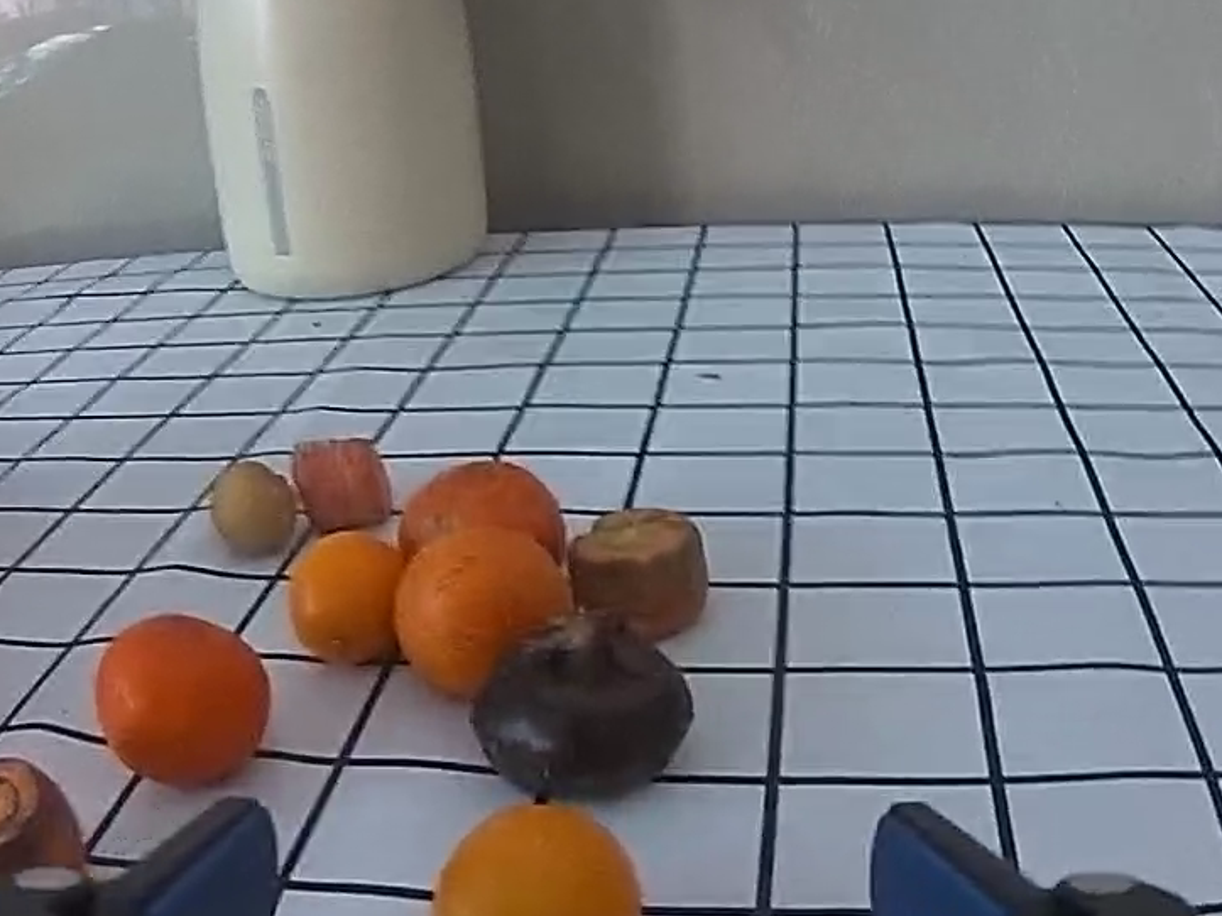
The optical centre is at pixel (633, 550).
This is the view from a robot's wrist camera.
Report x, y, z in mm for the tangerine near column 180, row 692, relative to the camera, with axes x forward, y left, z up. [261, 87, -35]
What translation vector, in mm, points from the camera to the cream thermos jug? Axes: x forward, y left, z up. [535, 115, 232]
